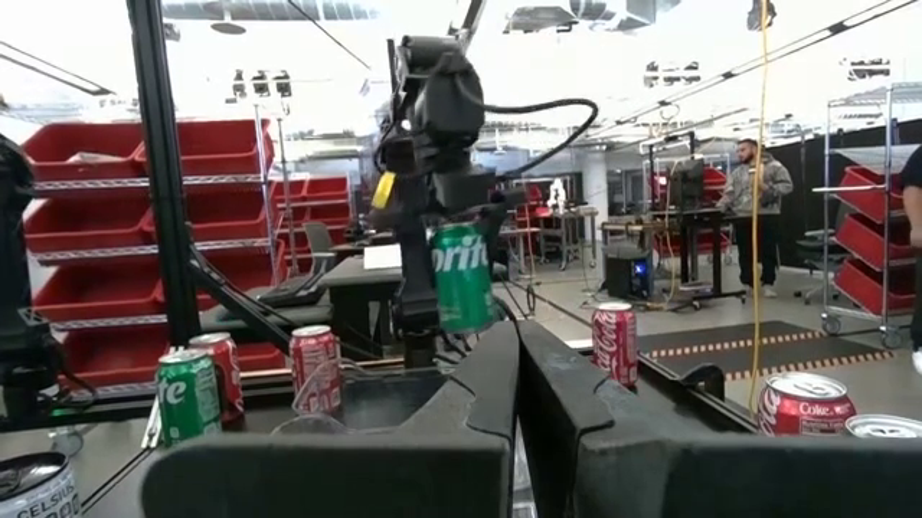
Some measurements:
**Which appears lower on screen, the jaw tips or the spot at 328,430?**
In the image, the spot at 328,430 appears lower than the jaw tips.

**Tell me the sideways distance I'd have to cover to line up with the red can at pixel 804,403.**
The left/right gap between the gripper fingers and the red can at pixel 804,403 measures 254 millimetres right.

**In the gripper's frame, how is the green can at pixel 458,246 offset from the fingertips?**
In the end effector's own frame, reaching the green can at pixel 458,246 takes a move of 21 millimetres left, 112 millimetres down and 400 millimetres forward.

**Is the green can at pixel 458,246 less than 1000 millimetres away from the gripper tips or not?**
Yes.

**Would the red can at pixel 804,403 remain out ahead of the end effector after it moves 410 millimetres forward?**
No.

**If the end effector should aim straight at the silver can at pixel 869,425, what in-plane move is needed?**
Lining the jaws up with the silver can at pixel 869,425 requires a translation of 266 millimetres right and 161 millimetres down.

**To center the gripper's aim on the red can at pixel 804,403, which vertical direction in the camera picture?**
In the wrist camera image, pointing straight at the red can at pixel 804,403 requires the gripper to move down.

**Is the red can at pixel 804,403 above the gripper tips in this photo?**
No.

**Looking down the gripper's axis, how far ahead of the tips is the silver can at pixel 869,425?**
Projected onto the approach axis, the distance from the fingertips to the silver can at pixel 869,425 comes to 162 millimetres.

